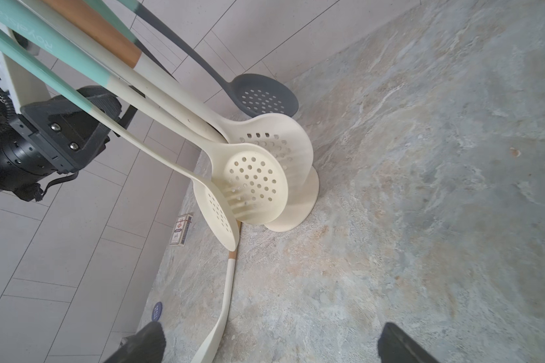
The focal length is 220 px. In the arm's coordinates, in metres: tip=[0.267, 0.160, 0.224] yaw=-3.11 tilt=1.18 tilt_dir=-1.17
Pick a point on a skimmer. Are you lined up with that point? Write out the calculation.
Skimmer: pixel (227, 296)
Spot straight below the gripper: (407, 349)
Offset right in the image: about -0.292 m
Offset up in the image: about 0.085 m
Image right, in the arm's axes = (cos(yaw), sin(yaw)) = (cos(-3.11), sin(-3.11)) = (-1.000, -0.032)
Image up, in the arm's axes = (-sin(yaw), cos(yaw)) = (0.032, -1.000)
Move = offset right * image right + offset up * image up = -0.292 * (-1.000, -0.032) + 0.085 * (0.032, -1.000) = (0.295, -0.076) m
New position = tip + move = (0.267, 0.160) + (0.295, -0.076) = (0.562, 0.084) m
Distance to move = sqrt(0.295^2 + (-0.076)^2) = 0.305 m
Lined up (within 0.02 m)? 0.305 >= 0.02, so no
